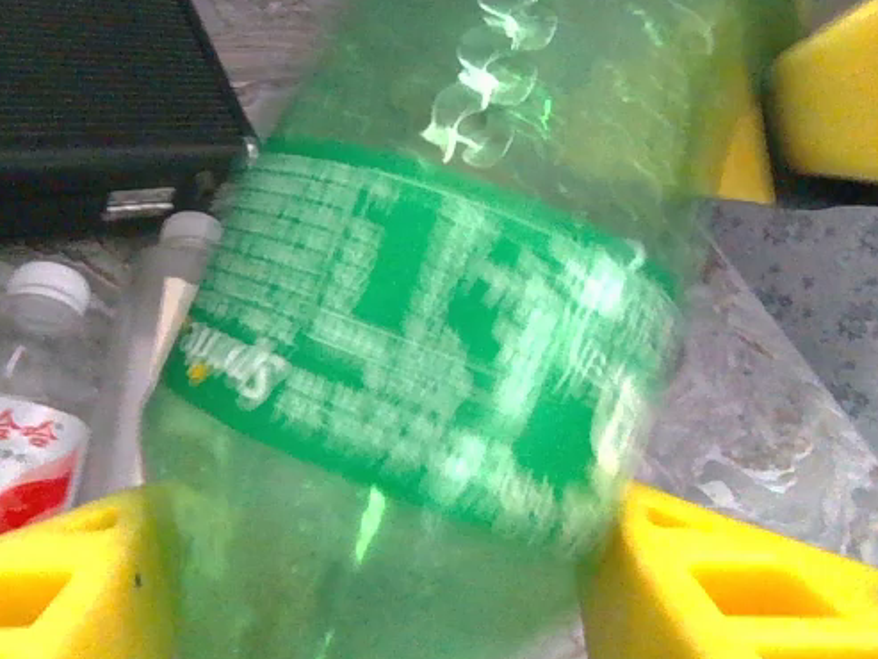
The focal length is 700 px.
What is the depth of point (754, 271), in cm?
74.5
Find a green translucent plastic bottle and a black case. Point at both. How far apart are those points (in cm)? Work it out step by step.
Green translucent plastic bottle: pixel (398, 412), depth ~ 6.4 cm
Black case: pixel (6, 73), depth ~ 31.0 cm
Difference in the image plane ~ 19.1 cm
Depth difference = 31.0 - 6.4 = 24.6 cm
Total distance = sqrt(difference in the image plane**2 + depth difference**2) = sqrt(19.1**2 + 24.6**2) = 31.1 cm
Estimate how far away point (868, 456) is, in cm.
60.3
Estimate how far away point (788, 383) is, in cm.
60.8
